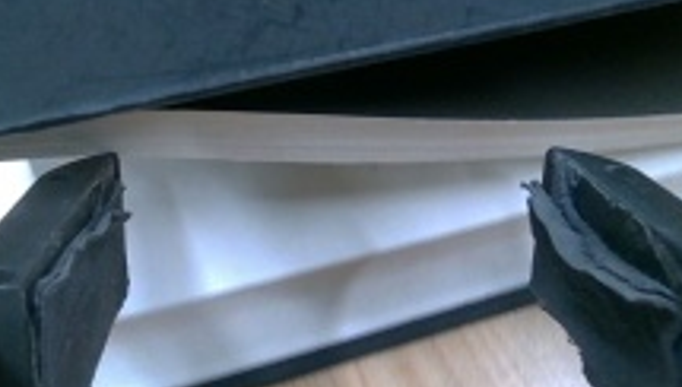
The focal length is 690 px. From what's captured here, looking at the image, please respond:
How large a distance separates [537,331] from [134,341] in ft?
0.28

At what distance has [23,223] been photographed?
7.3 centimetres

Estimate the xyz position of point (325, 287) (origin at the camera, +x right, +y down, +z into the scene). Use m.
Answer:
(-0.004, 0.020, 0.154)

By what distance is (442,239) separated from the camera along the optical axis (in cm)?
15.6

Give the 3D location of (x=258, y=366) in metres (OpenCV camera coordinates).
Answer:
(-0.018, 0.036, 0.146)

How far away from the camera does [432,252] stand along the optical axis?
15.7 cm

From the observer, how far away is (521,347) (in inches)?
6.08

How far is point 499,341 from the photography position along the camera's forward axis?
0.15 meters

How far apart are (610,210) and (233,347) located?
3.50 inches

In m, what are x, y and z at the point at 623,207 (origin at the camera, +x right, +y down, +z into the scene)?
(0.032, 0.001, 0.082)

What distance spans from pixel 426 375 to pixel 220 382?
4.3 centimetres

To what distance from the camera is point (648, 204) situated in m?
0.08

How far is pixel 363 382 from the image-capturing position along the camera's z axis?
147mm

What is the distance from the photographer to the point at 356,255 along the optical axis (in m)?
0.15

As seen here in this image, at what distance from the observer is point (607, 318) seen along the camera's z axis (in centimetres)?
8.1
